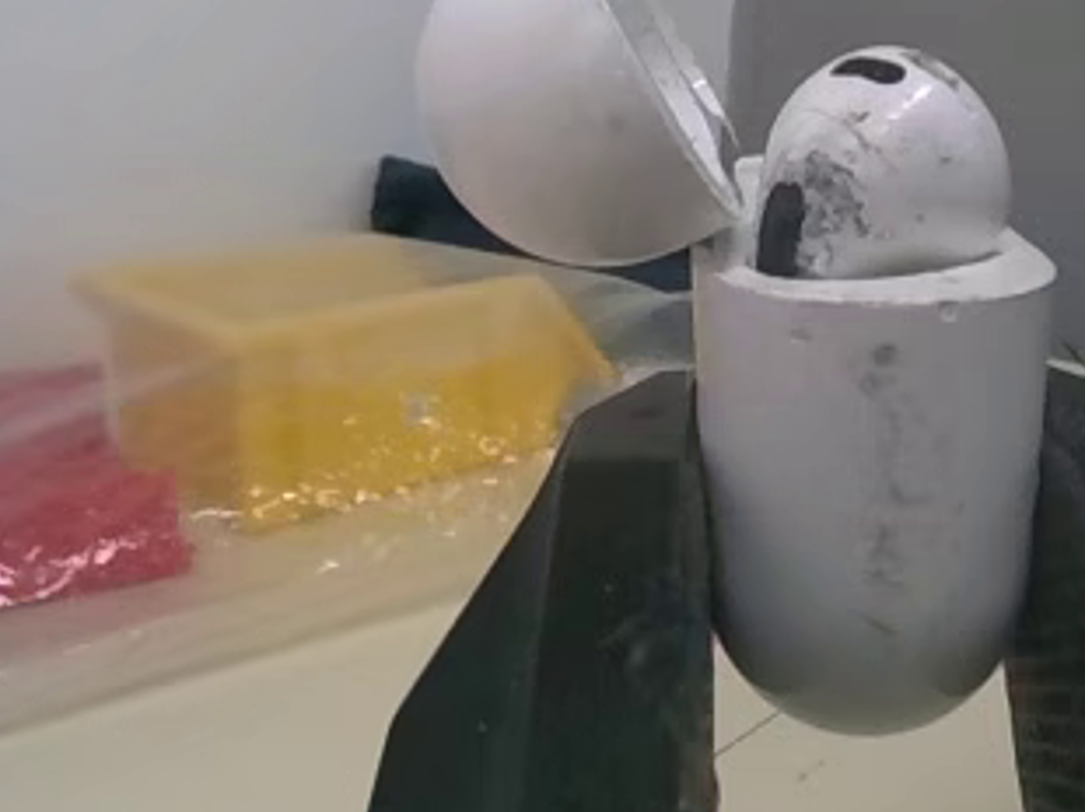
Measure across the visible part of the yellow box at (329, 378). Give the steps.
Actual size ≈ 19.2 cm
Edges: (115, 405), (594, 345)
Apparent size = √((594 − 115)² + (405 − 345)²) = 483 px
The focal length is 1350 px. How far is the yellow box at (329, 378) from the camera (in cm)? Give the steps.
Distance = focal length × actual size / apparent size = 1350 × 19.2 / 483 = 53.7 cm
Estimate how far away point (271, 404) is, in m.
0.487
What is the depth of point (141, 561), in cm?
41.4
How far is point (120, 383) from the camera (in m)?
0.479
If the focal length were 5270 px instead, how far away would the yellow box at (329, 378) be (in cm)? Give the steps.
Distance = focal length × actual size / apparent size = 5270 × 19.2 / 483 = 209.5 cm
